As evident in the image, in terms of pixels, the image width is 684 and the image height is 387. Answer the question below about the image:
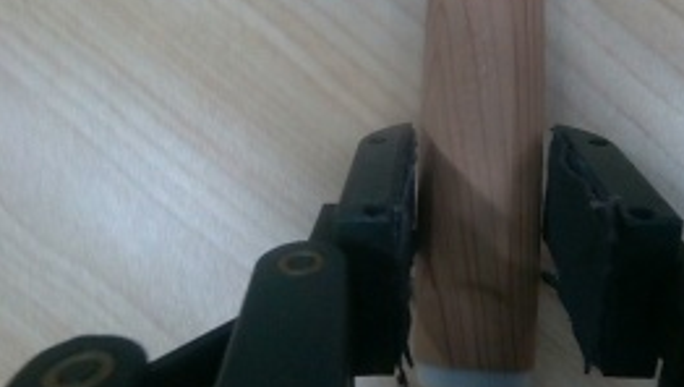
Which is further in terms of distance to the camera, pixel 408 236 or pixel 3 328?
pixel 3 328

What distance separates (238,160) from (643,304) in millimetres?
87

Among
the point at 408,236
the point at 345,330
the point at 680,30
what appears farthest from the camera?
the point at 680,30

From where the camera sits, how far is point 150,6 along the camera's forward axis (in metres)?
0.13

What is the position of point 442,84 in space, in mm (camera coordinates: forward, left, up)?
(91, -17, 18)

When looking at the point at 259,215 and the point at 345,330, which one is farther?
the point at 259,215

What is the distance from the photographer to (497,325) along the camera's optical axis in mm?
89

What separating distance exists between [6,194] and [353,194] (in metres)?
0.09

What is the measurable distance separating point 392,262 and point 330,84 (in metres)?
0.06

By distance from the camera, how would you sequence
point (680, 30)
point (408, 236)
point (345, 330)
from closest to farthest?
point (345, 330)
point (408, 236)
point (680, 30)

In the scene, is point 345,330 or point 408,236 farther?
point 408,236

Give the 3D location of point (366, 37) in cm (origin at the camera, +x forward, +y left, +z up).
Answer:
(12.5, -0.6, 3.5)

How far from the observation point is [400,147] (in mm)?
90

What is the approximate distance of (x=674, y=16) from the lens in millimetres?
115

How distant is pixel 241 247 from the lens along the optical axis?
5.00 inches

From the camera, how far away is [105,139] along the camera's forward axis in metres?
0.13

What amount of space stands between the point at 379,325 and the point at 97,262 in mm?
77

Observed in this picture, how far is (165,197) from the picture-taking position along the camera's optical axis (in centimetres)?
13.0

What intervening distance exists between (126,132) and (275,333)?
8.5 centimetres

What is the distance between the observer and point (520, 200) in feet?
0.29

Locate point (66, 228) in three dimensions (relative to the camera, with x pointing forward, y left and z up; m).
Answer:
(0.132, 0.058, -0.007)

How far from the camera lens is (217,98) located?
0.423ft
